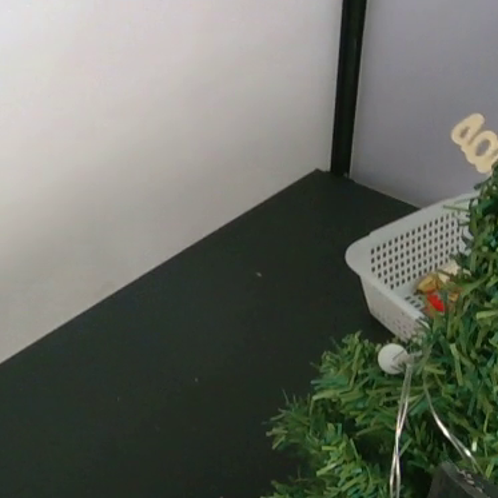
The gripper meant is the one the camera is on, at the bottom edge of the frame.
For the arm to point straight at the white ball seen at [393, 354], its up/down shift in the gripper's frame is 7 cm down.
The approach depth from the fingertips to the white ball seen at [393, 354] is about 17 cm.
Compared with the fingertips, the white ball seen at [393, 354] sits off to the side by 11 cm right.
